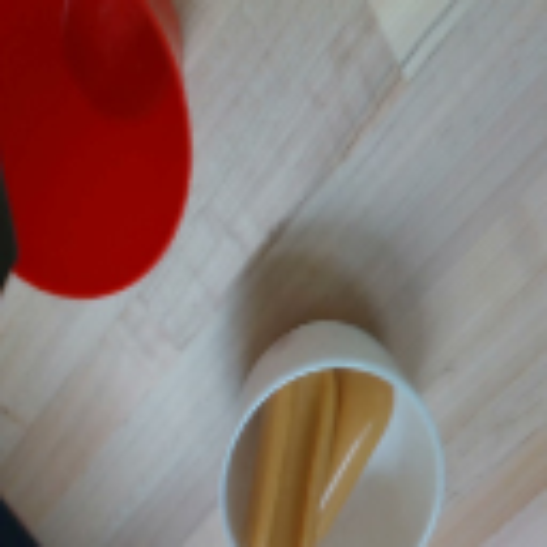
### How far from the camera would you say pixel (262, 318) is? I need it in inches. No need to be exact.
11 inches

### How far from the camera would you say pixel (438, 489) is? I need it in inches. No need to be exact.
10 inches

### How far from the camera would you say pixel (254, 245) is? I need it in inches. No need to be exact.
10 inches

